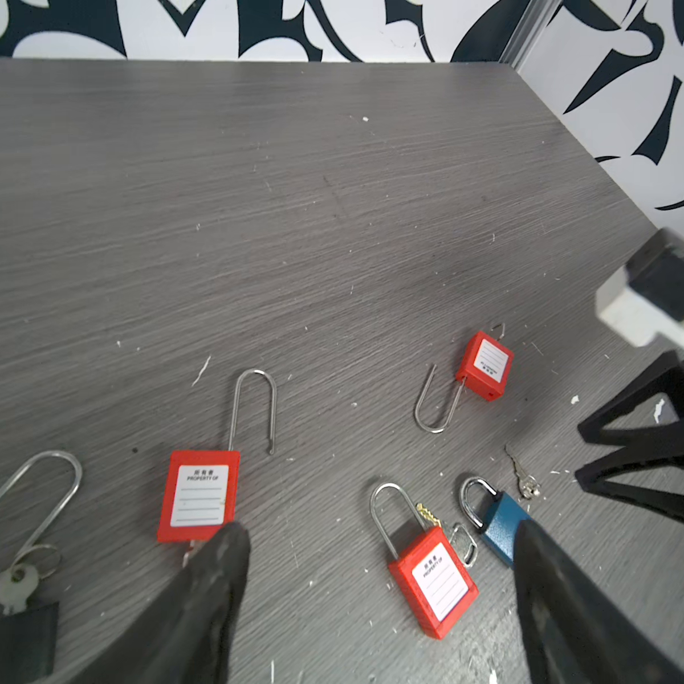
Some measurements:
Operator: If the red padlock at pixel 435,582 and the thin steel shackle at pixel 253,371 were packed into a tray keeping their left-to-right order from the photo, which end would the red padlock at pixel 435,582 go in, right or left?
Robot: right
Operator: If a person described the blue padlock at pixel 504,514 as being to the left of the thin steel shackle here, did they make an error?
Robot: yes
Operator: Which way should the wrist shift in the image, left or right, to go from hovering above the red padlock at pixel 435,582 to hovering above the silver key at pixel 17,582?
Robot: left
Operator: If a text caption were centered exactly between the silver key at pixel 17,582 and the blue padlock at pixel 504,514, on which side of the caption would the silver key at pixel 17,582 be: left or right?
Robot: left
